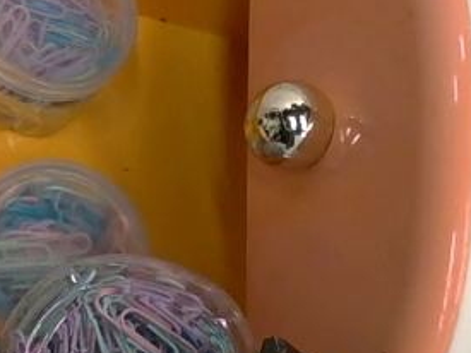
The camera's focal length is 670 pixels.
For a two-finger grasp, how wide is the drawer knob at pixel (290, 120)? 22 mm.
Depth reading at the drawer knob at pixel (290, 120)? 168 mm.
